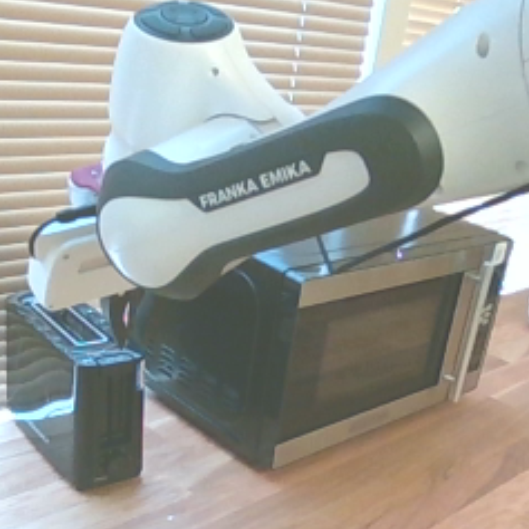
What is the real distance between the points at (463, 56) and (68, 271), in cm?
39.0
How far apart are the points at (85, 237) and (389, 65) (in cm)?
32.4
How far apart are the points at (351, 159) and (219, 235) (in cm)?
10.5
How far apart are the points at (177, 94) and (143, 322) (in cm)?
29.5
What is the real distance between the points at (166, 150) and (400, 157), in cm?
18.5
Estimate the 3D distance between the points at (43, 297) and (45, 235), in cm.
5.9
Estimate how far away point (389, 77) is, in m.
0.457
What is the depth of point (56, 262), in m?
0.701
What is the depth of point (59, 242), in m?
0.696
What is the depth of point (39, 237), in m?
0.690
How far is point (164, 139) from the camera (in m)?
0.636
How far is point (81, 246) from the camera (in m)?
0.702
